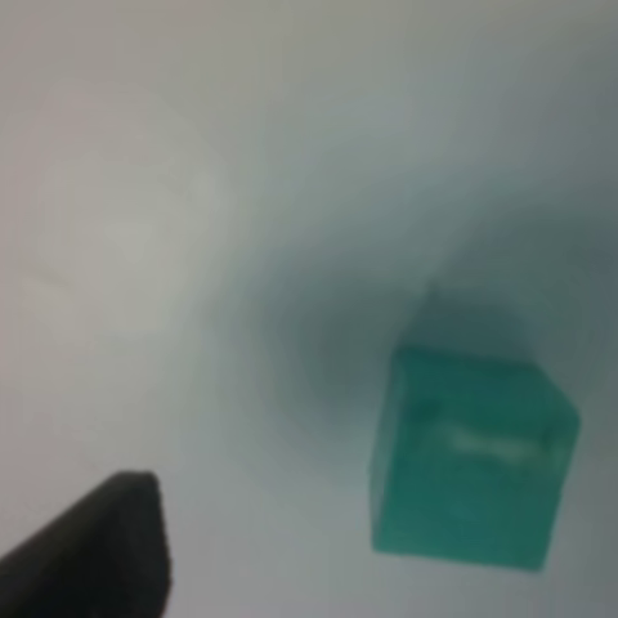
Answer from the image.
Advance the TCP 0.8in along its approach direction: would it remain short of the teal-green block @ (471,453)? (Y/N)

Y

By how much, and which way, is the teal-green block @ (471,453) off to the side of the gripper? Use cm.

Right: 1.3cm

